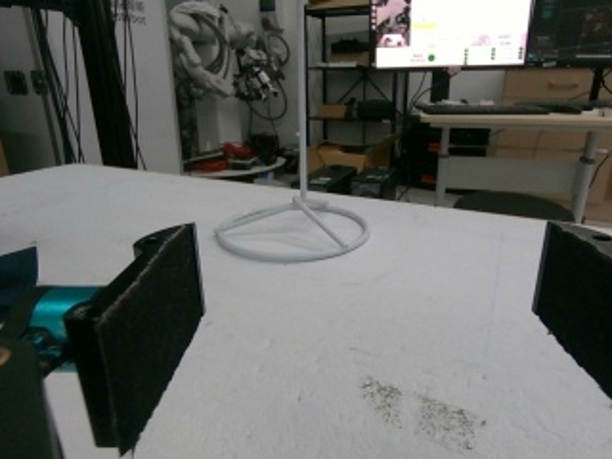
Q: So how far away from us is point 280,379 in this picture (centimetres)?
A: 19.8 centimetres
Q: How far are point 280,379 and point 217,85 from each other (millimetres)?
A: 2677 millimetres
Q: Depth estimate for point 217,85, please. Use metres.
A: 2.630 metres
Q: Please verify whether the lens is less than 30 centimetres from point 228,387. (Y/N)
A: Y
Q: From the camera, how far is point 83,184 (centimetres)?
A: 56.4 centimetres
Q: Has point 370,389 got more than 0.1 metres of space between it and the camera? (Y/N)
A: Y
